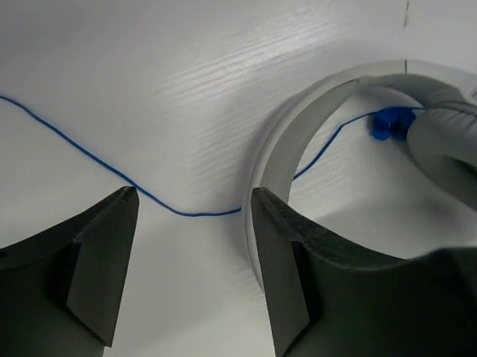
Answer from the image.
how much to nudge the hand left or right for the padded earcup at 441,138
No need to be exact.
right 0.14 meters
How far to go forward till I'm level with the padded earcup at 441,138? No need to be exact.
around 0.04 meters
